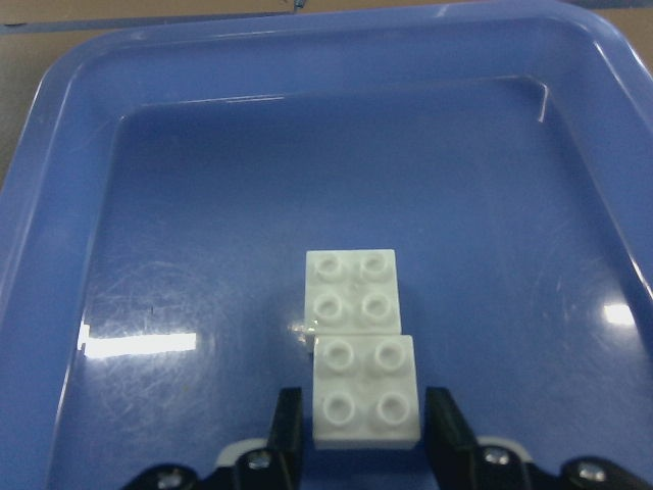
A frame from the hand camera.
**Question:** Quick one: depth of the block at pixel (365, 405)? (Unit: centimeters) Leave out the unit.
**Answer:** 14.3

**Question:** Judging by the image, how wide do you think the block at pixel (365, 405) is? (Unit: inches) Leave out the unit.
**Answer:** 1.2

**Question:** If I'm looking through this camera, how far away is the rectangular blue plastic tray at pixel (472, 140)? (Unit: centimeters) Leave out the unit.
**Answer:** 22.5

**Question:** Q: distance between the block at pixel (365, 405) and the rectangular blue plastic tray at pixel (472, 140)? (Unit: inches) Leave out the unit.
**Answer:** 5.5

